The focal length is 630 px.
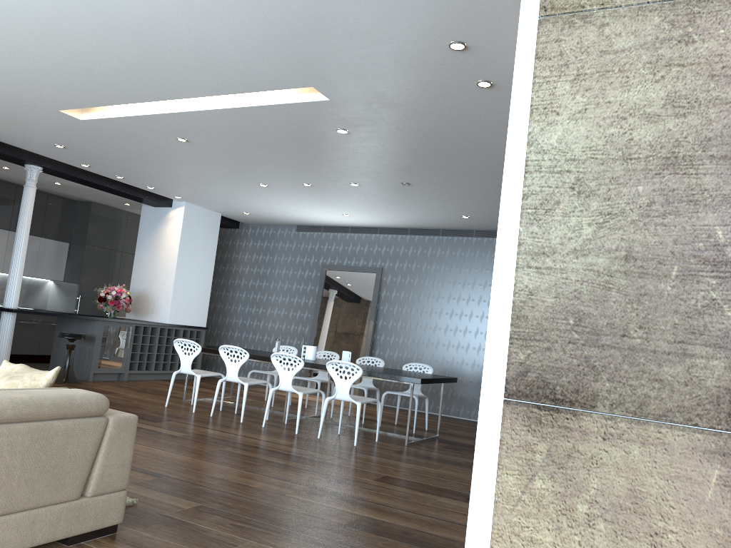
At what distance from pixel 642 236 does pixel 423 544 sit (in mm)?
2627

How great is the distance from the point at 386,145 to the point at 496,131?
3.92 feet

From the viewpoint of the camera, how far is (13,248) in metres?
8.53

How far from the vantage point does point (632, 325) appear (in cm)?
147

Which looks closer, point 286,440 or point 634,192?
point 634,192

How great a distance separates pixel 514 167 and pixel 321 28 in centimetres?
206

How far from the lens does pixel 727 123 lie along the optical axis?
4.72 feet

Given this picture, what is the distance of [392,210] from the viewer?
942cm

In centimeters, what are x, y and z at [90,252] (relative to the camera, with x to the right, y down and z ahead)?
(-508, -39, 1169)

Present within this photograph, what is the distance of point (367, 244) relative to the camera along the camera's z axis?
1103 cm

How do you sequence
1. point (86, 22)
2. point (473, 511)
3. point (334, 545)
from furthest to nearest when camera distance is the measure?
point (86, 22), point (334, 545), point (473, 511)

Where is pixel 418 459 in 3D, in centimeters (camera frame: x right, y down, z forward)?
(51, 178, 607)

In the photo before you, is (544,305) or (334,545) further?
(334,545)

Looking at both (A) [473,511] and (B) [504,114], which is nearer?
(A) [473,511]

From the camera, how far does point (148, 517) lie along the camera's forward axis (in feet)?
11.3

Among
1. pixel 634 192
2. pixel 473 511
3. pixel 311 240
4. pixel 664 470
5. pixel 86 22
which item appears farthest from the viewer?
pixel 311 240

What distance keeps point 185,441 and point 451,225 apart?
5.75 meters

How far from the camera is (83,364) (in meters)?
9.26

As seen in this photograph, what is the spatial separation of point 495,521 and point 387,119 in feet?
14.5

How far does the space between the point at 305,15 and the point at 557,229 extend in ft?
9.24

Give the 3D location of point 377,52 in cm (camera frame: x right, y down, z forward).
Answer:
(8, -148, 423)

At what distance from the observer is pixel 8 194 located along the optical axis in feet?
35.0

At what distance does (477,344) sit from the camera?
990 centimetres
